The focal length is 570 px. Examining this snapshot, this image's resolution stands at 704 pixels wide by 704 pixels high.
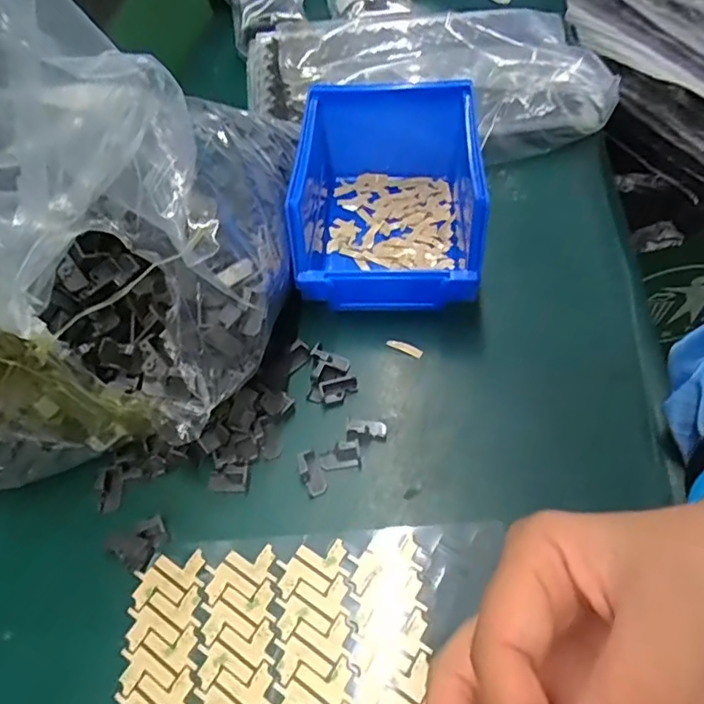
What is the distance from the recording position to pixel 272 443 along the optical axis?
0.981 feet

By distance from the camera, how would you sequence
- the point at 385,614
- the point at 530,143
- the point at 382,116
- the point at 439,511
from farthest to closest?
the point at 530,143
the point at 382,116
the point at 439,511
the point at 385,614

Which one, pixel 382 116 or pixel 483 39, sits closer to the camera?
pixel 382 116

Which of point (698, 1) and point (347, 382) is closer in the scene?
point (347, 382)

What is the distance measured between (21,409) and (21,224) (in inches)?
3.31

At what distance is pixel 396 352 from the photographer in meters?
0.326

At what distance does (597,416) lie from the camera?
29.9 centimetres

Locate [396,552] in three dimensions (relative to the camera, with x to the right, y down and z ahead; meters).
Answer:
(0.021, 0.093, 0.261)

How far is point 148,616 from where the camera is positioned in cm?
25.4

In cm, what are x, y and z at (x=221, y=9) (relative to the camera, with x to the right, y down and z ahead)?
(-12.8, -33.5, 55.3)

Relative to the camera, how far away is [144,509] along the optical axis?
0.282 m

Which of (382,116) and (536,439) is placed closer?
(536,439)

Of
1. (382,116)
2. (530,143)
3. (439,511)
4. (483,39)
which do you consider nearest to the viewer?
(439,511)

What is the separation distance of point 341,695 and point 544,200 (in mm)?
321

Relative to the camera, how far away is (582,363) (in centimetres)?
32.1

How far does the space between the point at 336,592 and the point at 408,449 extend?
7.9cm

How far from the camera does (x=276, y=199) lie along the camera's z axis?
30.0 cm

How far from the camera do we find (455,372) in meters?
0.321

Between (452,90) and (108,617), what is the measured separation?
34.3 cm

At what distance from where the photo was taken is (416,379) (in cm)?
31.6

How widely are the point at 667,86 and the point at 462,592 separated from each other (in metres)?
0.533

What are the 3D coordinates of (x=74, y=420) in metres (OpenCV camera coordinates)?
(-0.126, 0.031, 0.257)

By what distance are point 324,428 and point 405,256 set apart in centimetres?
13.0
